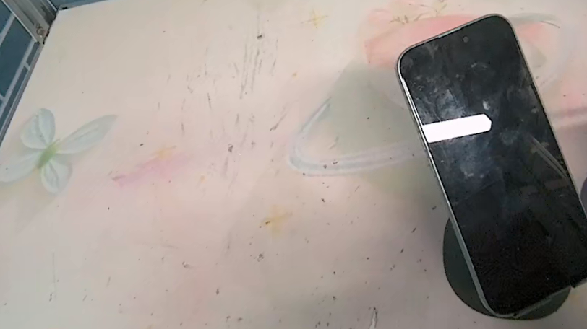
<question>With columns numbered from the right edge, is the column shift that would bring the dark phone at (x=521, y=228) to the centre negative or positive?
(A) negative (B) positive</question>
<answer>B</answer>
<question>Does hugging the left side of the frame give less or more clearance from the dark phone than hugging the right side?
(A) more (B) less</question>
<answer>A</answer>
